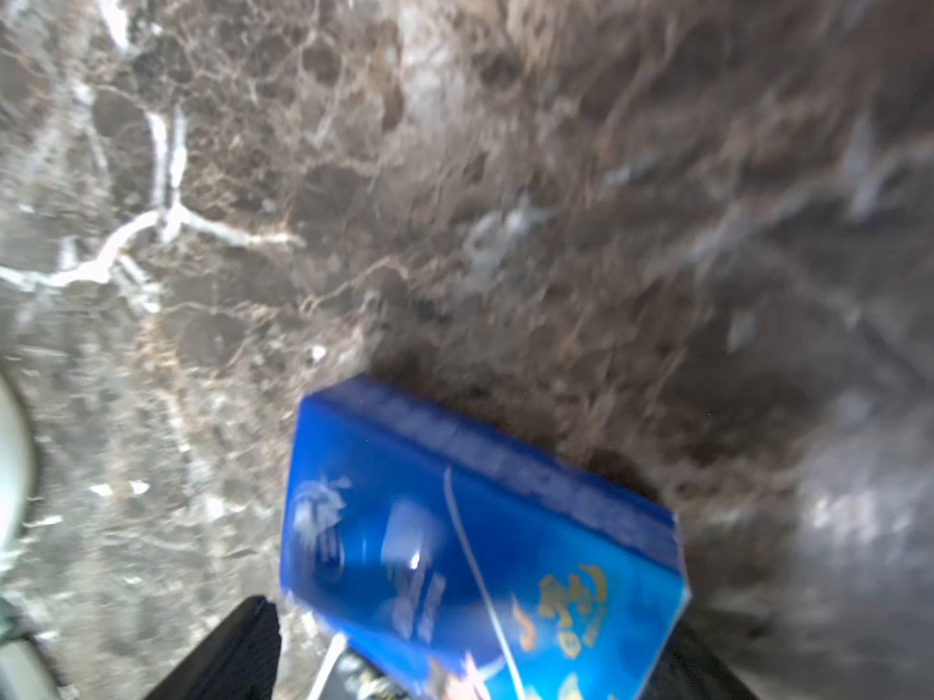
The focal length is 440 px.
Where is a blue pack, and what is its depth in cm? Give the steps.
Location: (496, 572)
Edge pixels: (287, 499), (655, 664)
Span in pixels = √((655 − 287)² + (664 − 499)²) = 403 px
Actual span ≈ 7.0 cm
Distance = focal length × actual span ÷ span in pixels = 440 × 7.0 ÷ 403 = 7.6 cm
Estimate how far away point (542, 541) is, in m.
0.071
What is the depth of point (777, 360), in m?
0.075
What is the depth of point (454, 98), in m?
0.087
